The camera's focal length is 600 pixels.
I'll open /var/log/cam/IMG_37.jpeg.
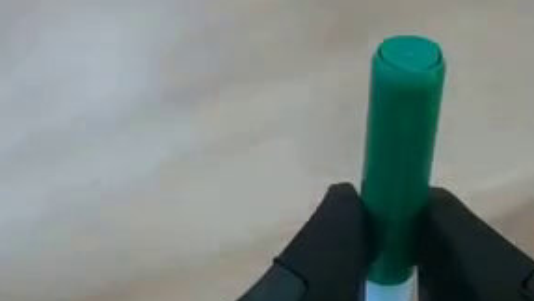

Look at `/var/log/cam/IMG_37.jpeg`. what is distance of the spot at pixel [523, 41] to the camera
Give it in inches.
7.0 inches.
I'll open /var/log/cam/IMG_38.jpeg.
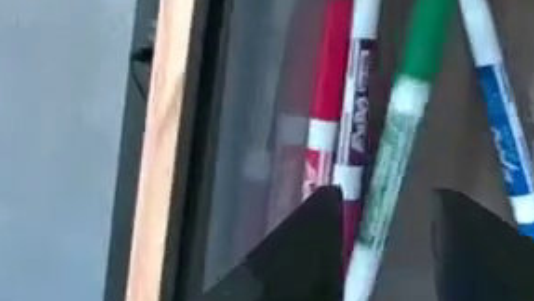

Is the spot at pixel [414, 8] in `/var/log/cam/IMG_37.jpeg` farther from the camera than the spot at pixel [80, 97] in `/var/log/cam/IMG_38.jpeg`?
No.
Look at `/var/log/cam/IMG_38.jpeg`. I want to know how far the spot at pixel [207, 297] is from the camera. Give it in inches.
2.6 inches.
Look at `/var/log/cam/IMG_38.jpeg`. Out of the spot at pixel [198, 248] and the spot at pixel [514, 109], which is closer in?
The spot at pixel [514, 109].
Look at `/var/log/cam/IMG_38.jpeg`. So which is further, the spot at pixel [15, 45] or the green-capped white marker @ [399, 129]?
The spot at pixel [15, 45].
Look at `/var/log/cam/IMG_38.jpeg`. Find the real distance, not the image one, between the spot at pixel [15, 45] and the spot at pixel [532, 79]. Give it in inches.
53.3 inches.
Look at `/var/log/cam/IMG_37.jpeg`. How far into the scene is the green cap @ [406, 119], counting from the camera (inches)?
3.4 inches.
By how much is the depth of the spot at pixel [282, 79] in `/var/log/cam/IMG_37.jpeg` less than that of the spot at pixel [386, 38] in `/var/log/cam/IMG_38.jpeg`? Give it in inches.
1.2 inches.
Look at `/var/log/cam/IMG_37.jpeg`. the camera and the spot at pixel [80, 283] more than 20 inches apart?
No.
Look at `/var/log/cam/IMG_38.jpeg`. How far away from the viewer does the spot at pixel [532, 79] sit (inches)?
8.1 inches.
